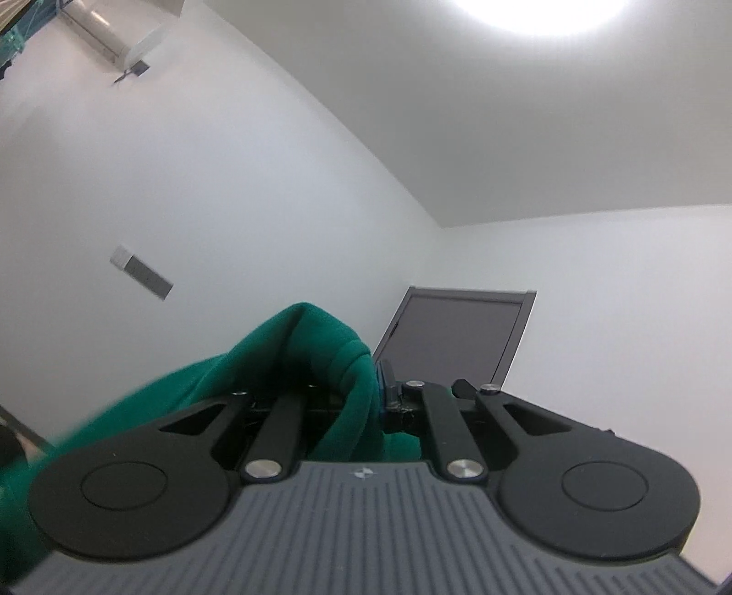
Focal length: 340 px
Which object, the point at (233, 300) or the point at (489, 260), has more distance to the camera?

the point at (489, 260)

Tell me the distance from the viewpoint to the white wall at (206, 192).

5.0 feet

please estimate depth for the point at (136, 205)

4.3 feet

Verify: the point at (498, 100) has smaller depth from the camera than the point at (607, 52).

no

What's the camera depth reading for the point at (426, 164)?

6.4 feet

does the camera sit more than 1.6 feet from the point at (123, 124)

yes

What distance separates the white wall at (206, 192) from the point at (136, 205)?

1.2 feet

